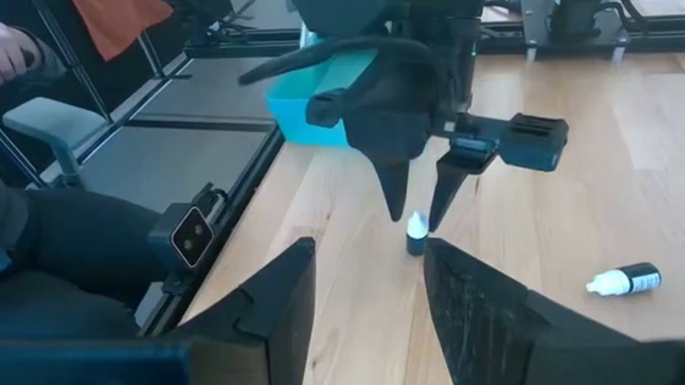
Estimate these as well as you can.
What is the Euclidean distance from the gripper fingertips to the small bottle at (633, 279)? 27 centimetres
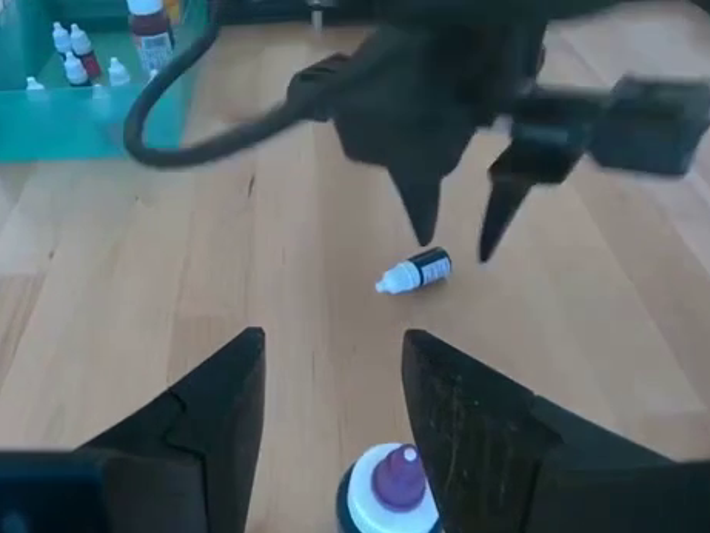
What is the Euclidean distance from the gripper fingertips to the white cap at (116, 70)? 41 centimetres
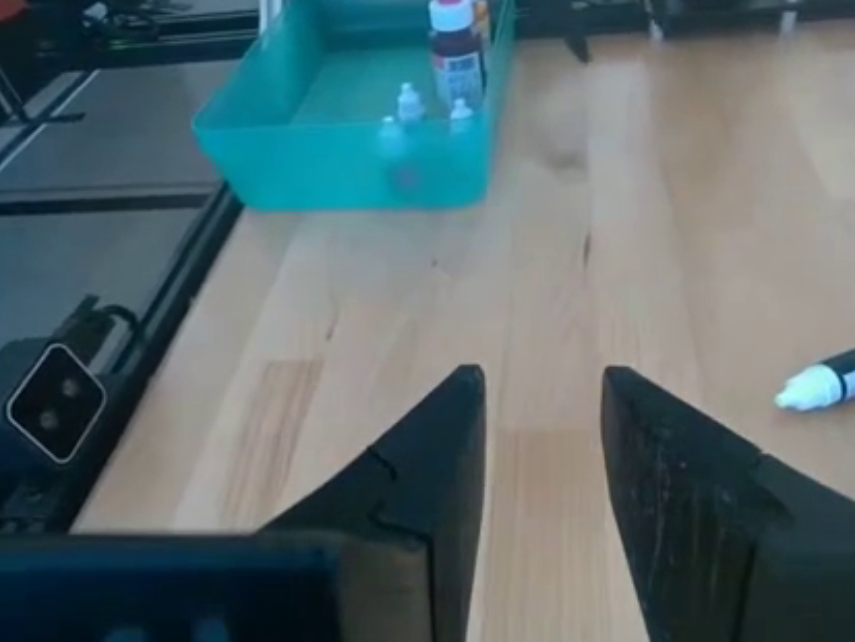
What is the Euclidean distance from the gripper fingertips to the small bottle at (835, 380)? 23 centimetres
